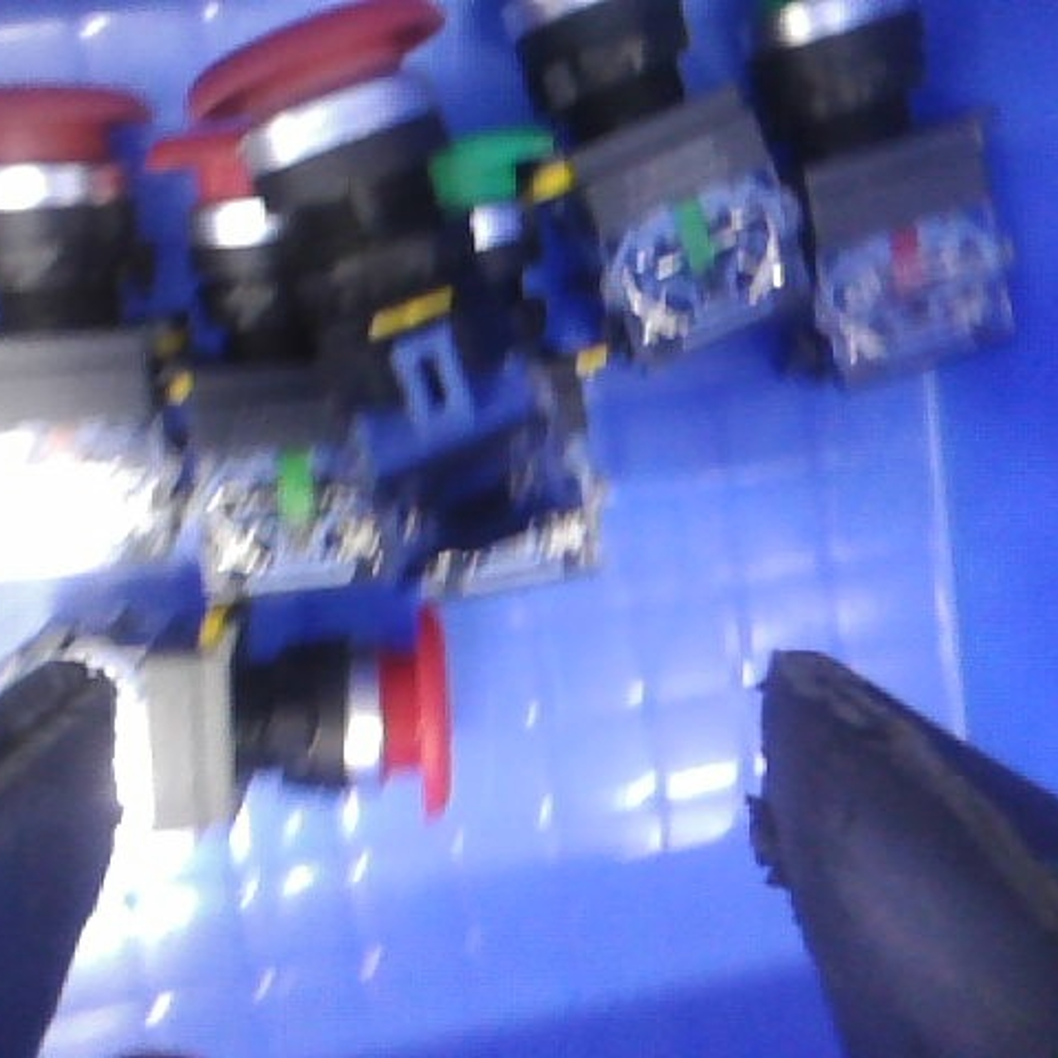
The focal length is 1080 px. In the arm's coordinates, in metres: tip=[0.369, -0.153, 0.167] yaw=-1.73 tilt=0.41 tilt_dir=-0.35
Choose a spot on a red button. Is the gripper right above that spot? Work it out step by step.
Red button: at (329, 715)
Where the gripper would land: (379, 695)
Error right in the image ≈ -0.009 m
Error up in the image ≈ -0.003 m
Image right, in the arm's axes = (cos(yaw), sin(yaw)) = (cos(-1.73), sin(-1.73)) = (-0.159, -0.987)
Image up, in the arm's axes = (-sin(yaw), cos(yaw)) = (0.987, -0.159)
Move = error right × image right + error up × image up = -0.009 × (-0.159, -0.987) + (-0.003) × (0.987, -0.159) = (-0.002, 0.009) m
Target = tip + move = (0.369, -0.153) + (-0.002, 0.009) = (0.367, -0.144) m
Distance to move = √((-0.002)² + 0.009²) = 0.009 m
Lined up (within 0.02 m)? 0.009 < 0.02, so yes
